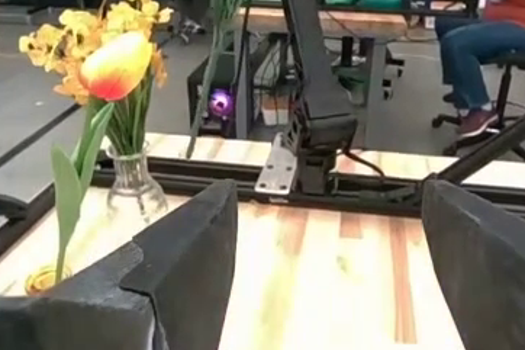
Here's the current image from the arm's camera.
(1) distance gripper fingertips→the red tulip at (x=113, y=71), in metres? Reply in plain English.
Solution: The gap from the gripper tips to the red tulip at (x=113, y=71) is around 0.215 metres.
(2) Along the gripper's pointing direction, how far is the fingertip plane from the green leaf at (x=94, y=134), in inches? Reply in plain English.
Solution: The approach-axis offset between the TCP and the green leaf at (x=94, y=134) is 7.9 inches.
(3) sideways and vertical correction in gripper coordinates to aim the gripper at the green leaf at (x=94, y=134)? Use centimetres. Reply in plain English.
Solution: The alignment correction needed for the green leaf at (x=94, y=134) in the gripper's frame is 14.2 centimetres to the left and 6.1 centimetres down.
